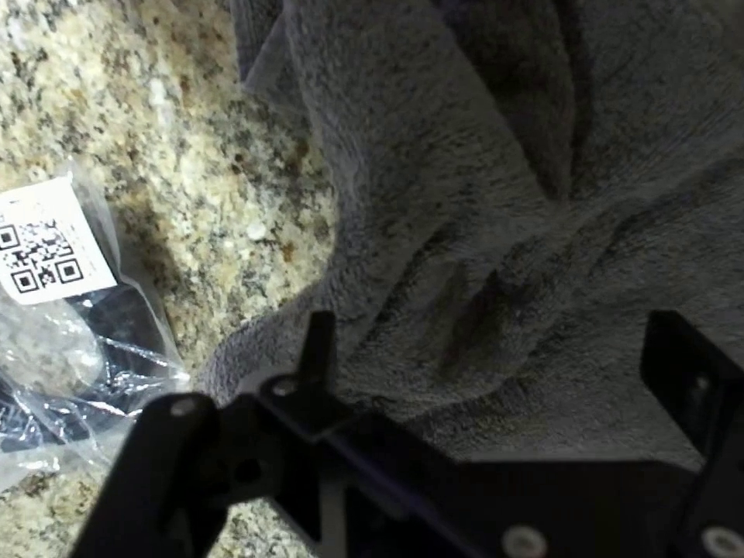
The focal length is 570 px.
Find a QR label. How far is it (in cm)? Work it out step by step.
Pixel: (45, 256)
Opposite edges: (16, 190), (64, 297)
Span in pixels = √((64 − 16)² + (297 − 190)²) = 117 px
True span ≈ 5.0 cm
Depth = focal length × true span / span in pixels = 570 × 5.0 / 117 = 24.4 cm
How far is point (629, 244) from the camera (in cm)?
23.4
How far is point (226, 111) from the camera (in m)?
0.256
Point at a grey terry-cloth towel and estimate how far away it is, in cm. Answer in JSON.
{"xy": [589, 152], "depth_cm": 21.2}
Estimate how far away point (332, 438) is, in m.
0.092
